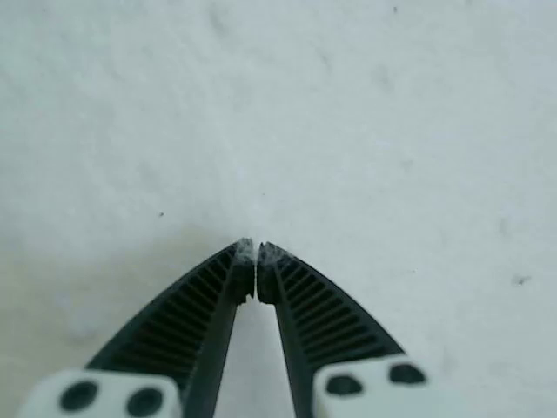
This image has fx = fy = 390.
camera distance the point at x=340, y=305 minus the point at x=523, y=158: -8 centimetres
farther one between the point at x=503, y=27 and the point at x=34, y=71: The point at x=503, y=27
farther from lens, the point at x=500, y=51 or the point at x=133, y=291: The point at x=500, y=51
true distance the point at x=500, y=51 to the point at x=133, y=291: 19 centimetres
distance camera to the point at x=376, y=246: 17 centimetres
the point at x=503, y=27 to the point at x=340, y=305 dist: 16 centimetres
